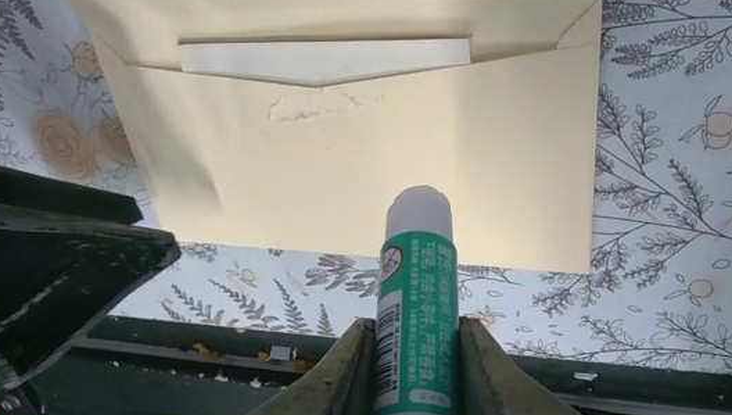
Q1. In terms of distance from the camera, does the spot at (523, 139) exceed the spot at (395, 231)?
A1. Yes.

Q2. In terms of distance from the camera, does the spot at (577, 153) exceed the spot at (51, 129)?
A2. No.

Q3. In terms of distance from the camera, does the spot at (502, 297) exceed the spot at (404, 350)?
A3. Yes.

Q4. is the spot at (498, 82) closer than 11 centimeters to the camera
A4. No.

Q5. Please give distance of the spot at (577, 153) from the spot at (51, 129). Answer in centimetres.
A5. 26.4

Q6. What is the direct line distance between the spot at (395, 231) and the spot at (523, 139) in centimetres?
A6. 10.3

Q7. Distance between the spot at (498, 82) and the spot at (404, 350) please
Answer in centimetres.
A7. 13.3

